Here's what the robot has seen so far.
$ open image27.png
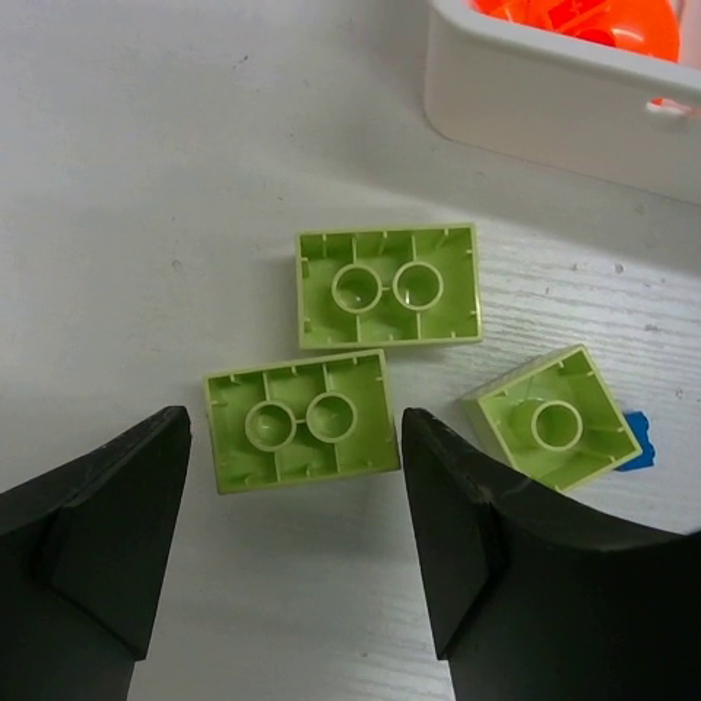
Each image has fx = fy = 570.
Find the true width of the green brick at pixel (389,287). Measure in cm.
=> 3.0 cm
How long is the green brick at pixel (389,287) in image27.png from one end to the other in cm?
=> 4.6 cm
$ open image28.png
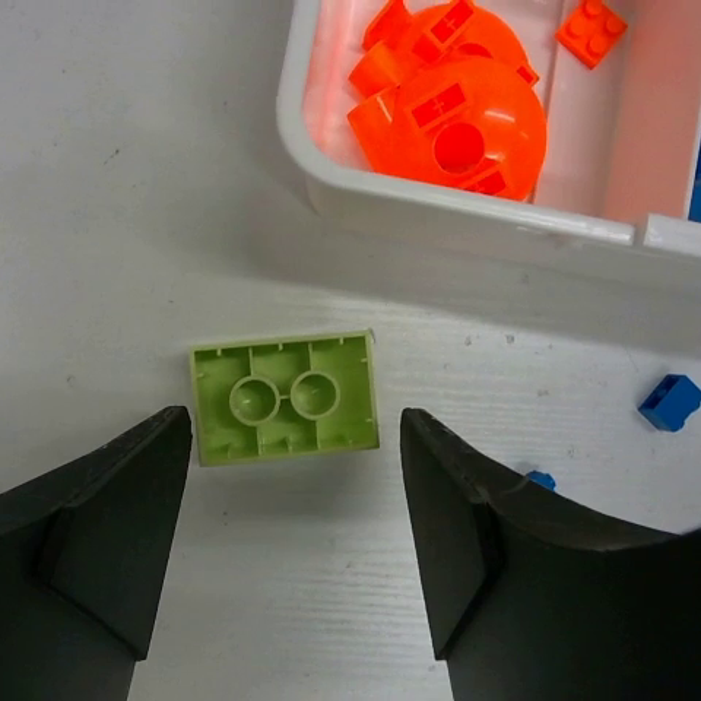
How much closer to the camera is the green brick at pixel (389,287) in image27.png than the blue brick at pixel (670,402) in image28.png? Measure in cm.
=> 2.4 cm
